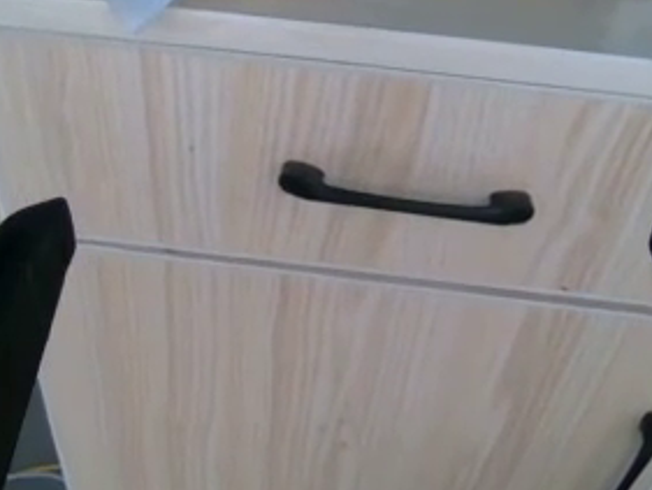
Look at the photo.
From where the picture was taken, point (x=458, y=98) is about 380mm away.
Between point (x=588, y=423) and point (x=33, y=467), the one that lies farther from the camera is point (x=33, y=467).
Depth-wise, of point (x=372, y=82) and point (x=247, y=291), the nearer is point (x=372, y=82).
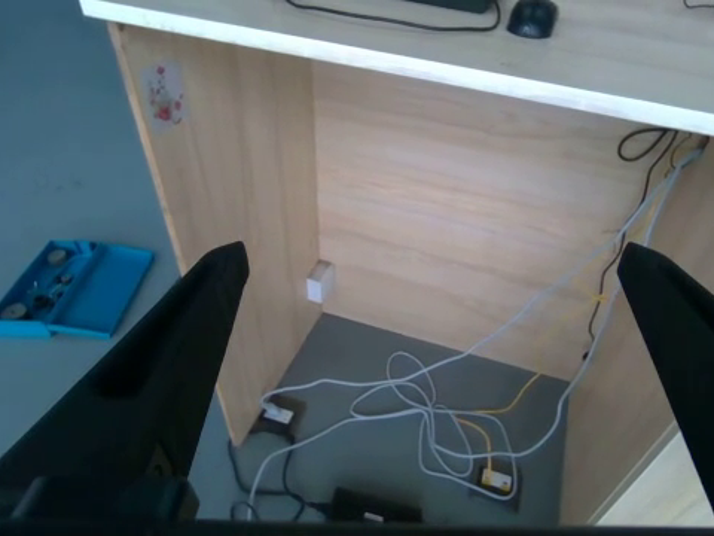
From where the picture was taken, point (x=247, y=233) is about 963mm away.
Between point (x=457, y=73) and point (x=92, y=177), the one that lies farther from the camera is point (x=92, y=177).
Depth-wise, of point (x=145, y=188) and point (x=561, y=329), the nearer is point (x=561, y=329).
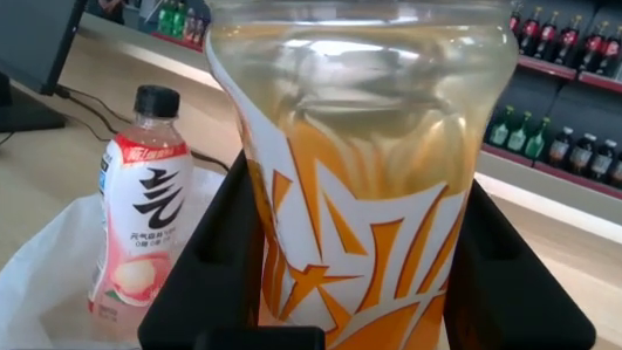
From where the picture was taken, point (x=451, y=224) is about 80mm away.
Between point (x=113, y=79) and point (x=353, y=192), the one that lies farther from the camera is point (x=113, y=79).
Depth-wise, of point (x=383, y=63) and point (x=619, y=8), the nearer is point (x=383, y=63).
